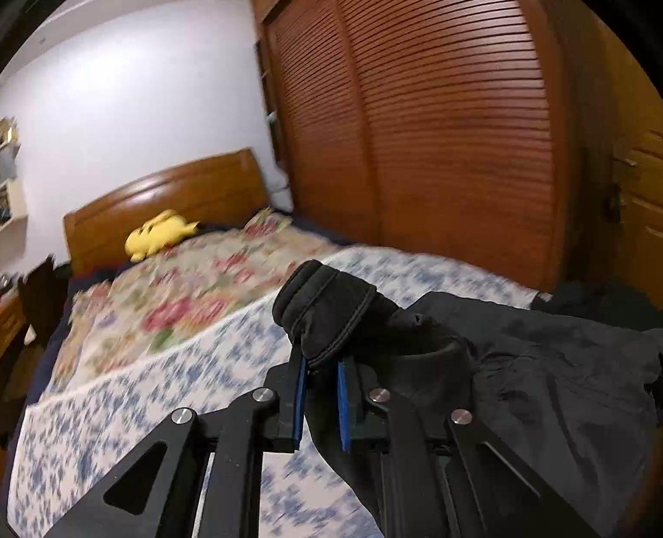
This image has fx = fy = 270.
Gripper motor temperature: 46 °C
Input: Is the louvred wooden wardrobe near (x=437, y=131) nearer than 27 centimetres to the camera or not?
Output: No.
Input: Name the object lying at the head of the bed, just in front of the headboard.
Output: It is a yellow plush toy.
Input: Depth-wise, which is further back, the yellow plush toy near (x=158, y=237) or the pink floral quilt near (x=186, y=291)?
Output: The yellow plush toy.
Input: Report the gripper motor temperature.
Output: 46 °C
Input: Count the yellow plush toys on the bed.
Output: One
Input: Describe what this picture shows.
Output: A two-fingered gripper is at a dark piece of clothing on a bed with floral covers, in a bedroom with a large wooden wardrobe.
Input: I'd like the distance from the camera to the curved wooden headboard near (x=169, y=196). I need it in cm. Round it. Don't use digits.
Output: One hundred forty-three centimetres.
